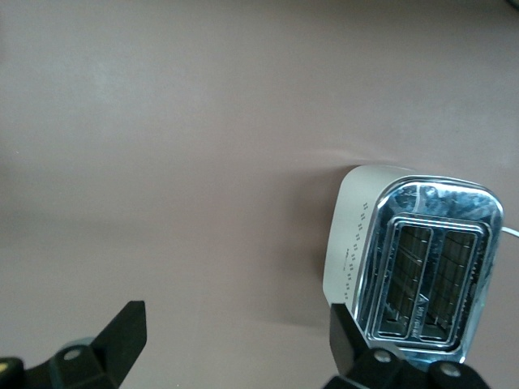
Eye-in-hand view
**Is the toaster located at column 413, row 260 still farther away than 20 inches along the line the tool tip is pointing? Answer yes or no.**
No.

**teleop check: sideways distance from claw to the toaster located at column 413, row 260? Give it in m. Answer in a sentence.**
To line the gripper up with the toaster located at column 413, row 260, it needs to move 0.194 metres right.

